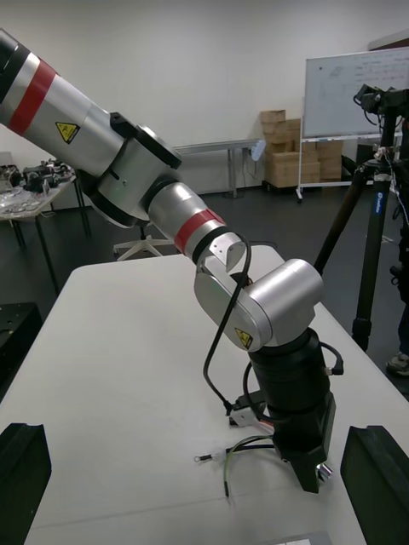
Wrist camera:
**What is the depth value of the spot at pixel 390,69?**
~3.66 m.

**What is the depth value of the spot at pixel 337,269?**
~2.59 m.

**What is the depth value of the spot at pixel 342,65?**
~3.70 m.

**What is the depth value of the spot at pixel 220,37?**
~4.03 m.

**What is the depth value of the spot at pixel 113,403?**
~0.62 m.

